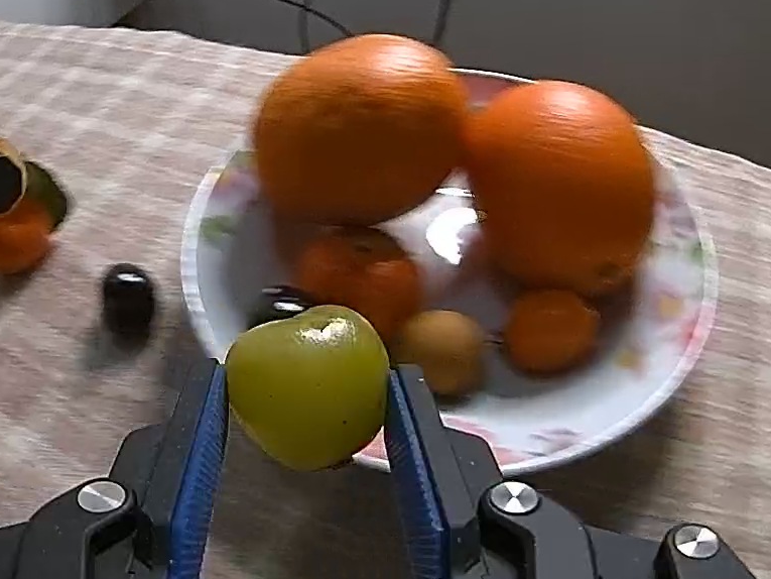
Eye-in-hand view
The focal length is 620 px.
Query: What would you say the width of the green fruit at pixel <307, 379> is? Roughly is fine. Don't use digits.
Result: three centimetres
Query: between the dark fruit at pixel <129, 288> and the green fruit at pixel <307, 379> which is further from camera
Result: the dark fruit
